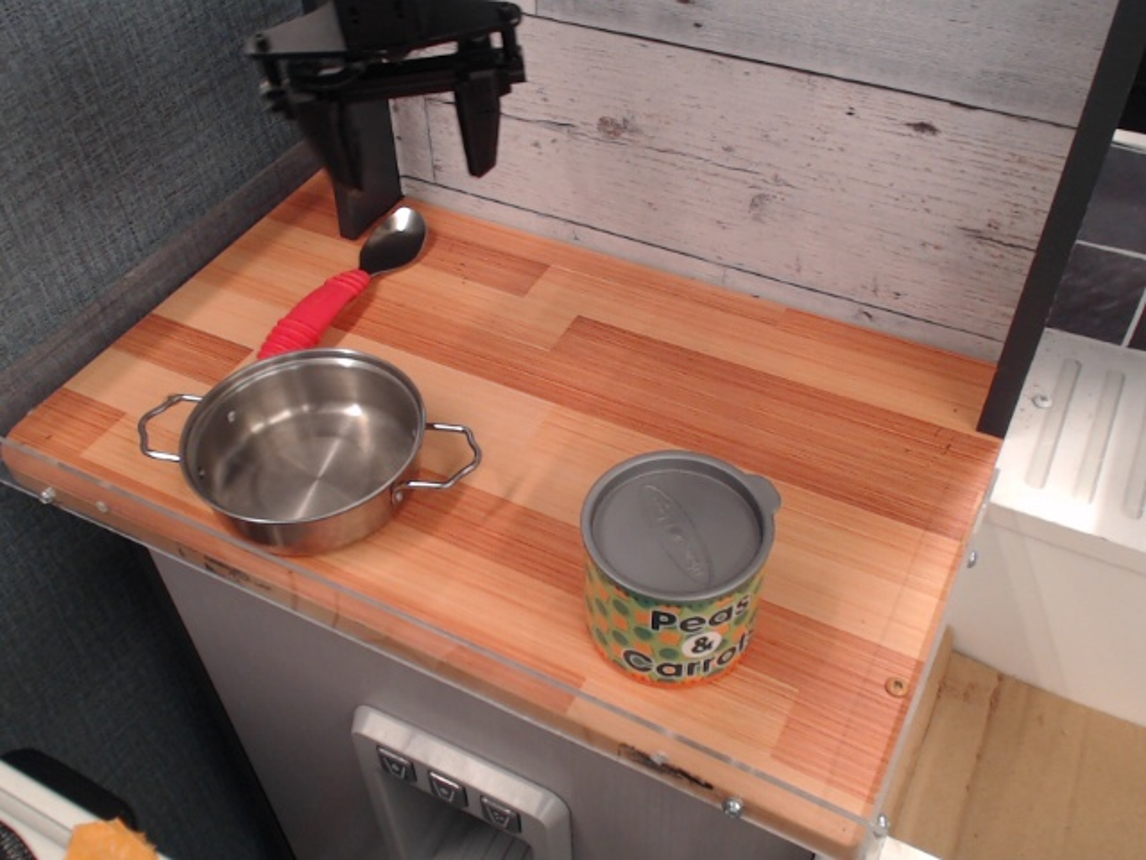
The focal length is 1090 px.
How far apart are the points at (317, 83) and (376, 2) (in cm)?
4.4
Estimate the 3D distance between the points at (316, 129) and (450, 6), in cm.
7.0
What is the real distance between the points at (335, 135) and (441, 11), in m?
0.063
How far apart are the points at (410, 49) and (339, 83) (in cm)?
3.6
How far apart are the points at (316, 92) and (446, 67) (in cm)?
5.1
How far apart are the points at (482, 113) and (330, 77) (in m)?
0.061
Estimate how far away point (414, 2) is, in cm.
39.2
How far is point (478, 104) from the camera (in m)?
0.426
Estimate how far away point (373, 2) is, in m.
0.389
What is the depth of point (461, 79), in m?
0.419
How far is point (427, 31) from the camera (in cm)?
40.8
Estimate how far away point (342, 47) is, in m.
0.406
